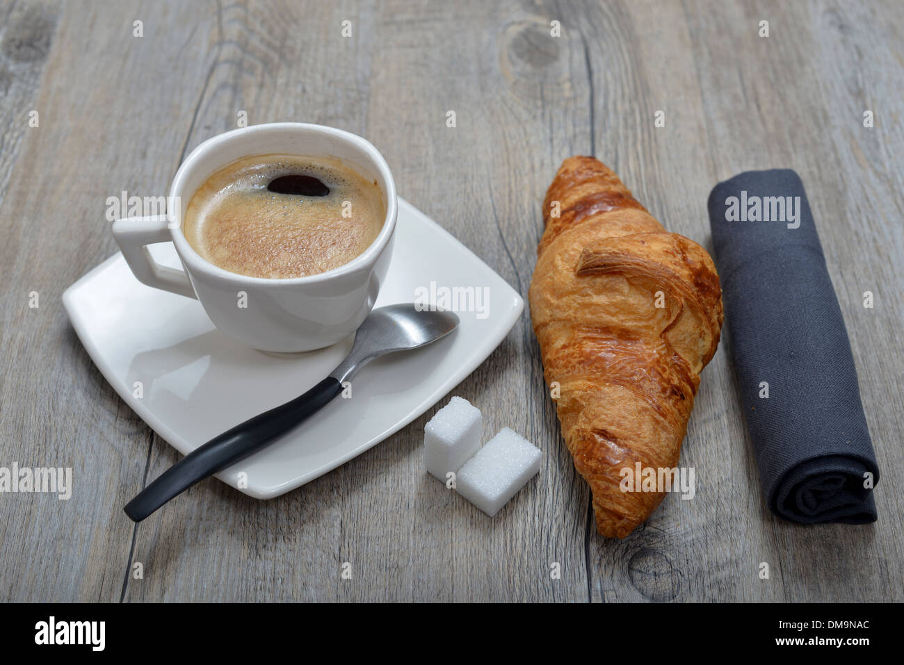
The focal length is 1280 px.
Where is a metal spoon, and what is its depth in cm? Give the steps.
Position in the image: (293, 413)
Opposite edges: (127, 513), (450, 313)
Span in pixels = sqrt((450 - 127)**2 + (513 - 313)**2) = 380 px
Physical span ~ 13.3 cm
Depth = focal length * physical span / span in pixels = 1280 * 13.3 / 380 = 44.8 cm
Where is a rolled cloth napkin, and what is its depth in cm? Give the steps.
Position in the image: (790, 354)
Opposite edges: (749, 171), (831, 521)
Span in pixels = sqrt((831 - 749)**2 + (521 - 171)**2) = 359 px
Physical span ~ 13.4 cm
Depth = focal length * physical span / span in pixels = 1280 * 13.4 / 359 = 47.8 cm
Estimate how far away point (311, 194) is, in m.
0.464
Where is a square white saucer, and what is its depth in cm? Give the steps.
Position in the image: (254, 383)
Opposite edges: (102, 372), (507, 333)
Span in pixels = sqrt((507 - 102)**2 + (372 - 333)**2) = 407 px
Physical span ~ 14.9 cm
Depth = focal length * physical span / span in pixels = 1280 * 14.9 / 407 = 46.9 cm
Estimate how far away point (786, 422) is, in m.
0.455
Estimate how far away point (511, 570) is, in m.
0.445
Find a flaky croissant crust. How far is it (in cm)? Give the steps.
Position in the image: (621, 333)
Opposite edges: (599, 162), (638, 522)
Span in pixels = sqrt((638 - 599)**2 + (522 - 162)**2) = 362 px
Physical span ~ 13.2 cm
Depth = focal length * physical span / span in pixels = 1280 * 13.2 / 362 = 46.7 cm
